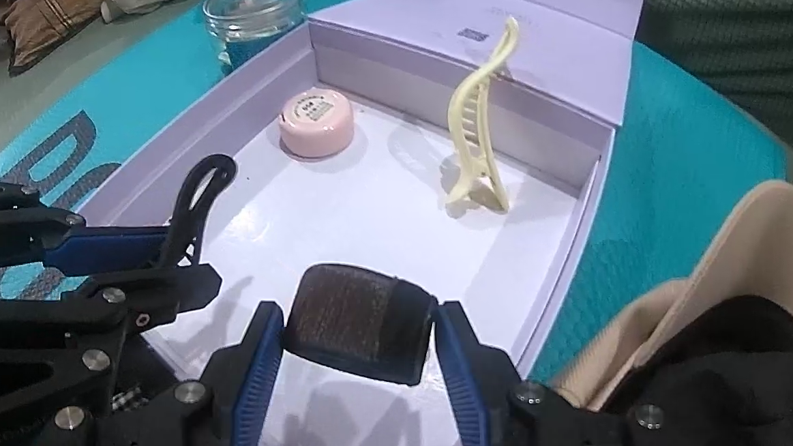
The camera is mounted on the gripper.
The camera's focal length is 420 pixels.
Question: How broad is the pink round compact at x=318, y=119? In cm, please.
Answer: 4.9

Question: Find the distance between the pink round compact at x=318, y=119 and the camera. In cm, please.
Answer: 27.2

